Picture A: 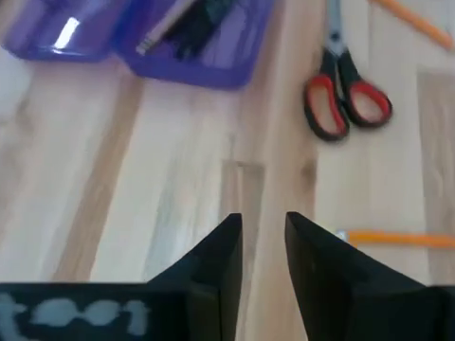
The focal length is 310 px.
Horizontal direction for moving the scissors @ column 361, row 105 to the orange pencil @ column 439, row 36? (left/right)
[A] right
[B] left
[A] right
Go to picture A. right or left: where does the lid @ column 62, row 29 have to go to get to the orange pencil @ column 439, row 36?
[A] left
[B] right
[B] right
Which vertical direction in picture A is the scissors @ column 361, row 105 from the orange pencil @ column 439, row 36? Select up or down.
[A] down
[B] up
[A] down
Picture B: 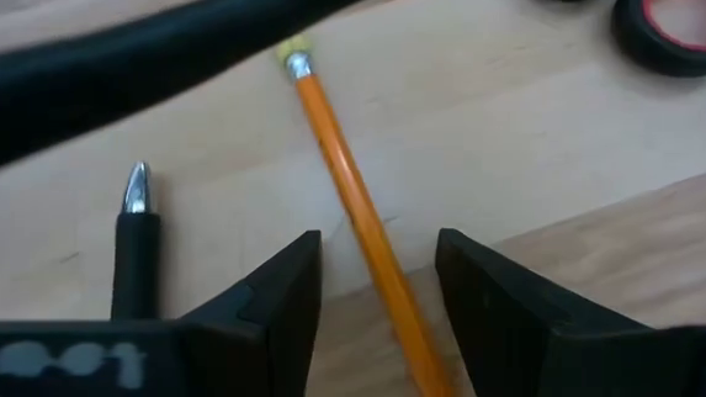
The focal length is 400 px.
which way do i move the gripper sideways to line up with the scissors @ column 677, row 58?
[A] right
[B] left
[A] right
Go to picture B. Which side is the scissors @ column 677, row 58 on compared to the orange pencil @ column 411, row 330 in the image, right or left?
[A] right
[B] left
[A] right
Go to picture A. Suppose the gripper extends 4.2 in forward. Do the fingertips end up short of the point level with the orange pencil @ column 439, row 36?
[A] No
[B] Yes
[B] Yes
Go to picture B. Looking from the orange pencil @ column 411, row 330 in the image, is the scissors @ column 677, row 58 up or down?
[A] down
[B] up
[B] up
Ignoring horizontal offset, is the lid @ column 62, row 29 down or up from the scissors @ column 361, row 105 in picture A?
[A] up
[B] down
[A] up
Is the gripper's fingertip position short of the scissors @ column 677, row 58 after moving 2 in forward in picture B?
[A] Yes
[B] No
[B] No
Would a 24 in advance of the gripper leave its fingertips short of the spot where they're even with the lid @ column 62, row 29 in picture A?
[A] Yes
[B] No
[B] No
